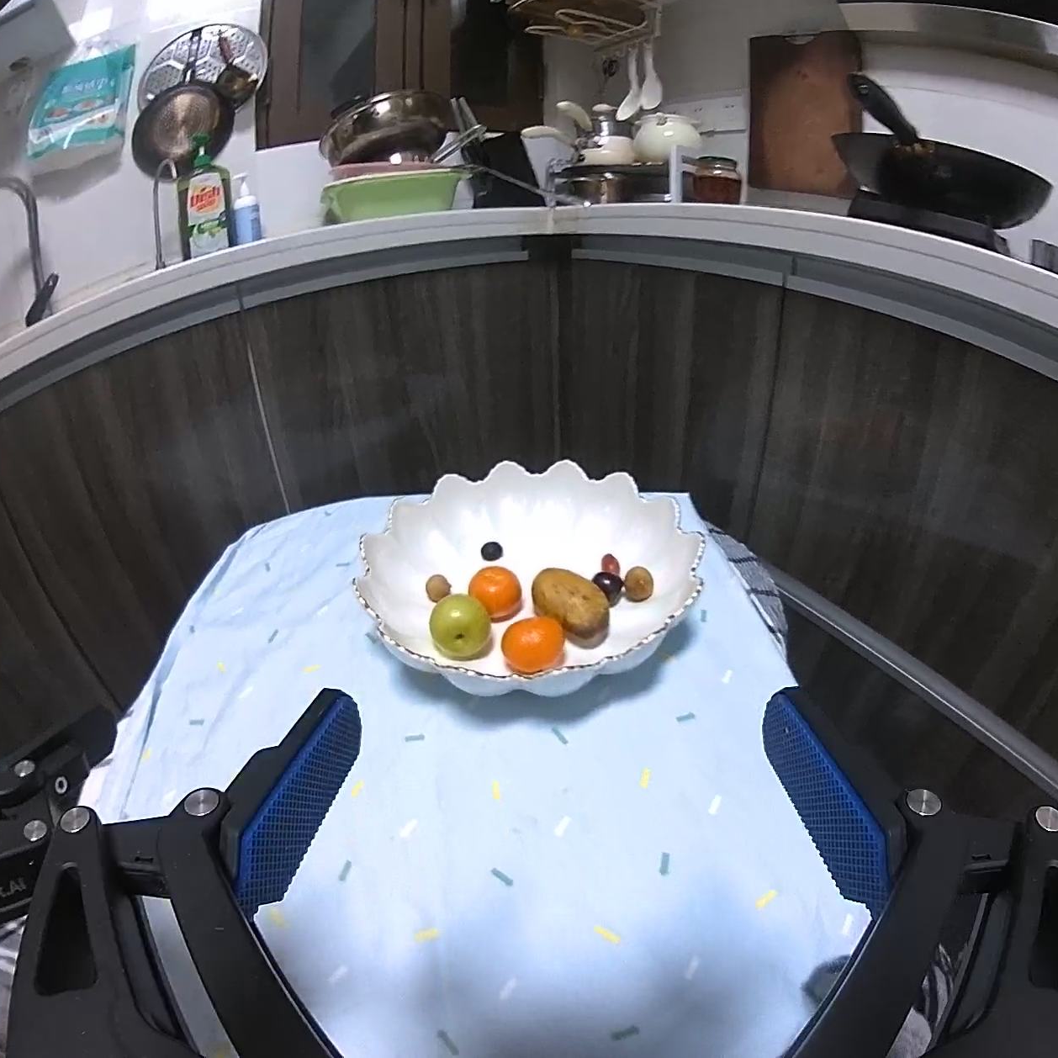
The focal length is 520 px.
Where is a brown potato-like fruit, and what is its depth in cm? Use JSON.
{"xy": [571, 602], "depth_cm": 40.1}
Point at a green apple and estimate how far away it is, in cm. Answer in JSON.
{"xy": [459, 626], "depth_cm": 37.5}
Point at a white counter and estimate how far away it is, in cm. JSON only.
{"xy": [638, 218], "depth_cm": 50.5}
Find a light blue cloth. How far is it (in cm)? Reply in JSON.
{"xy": [537, 806], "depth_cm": 29.6}
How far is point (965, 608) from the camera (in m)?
0.369
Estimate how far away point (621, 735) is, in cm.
34.1
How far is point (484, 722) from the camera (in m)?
0.354
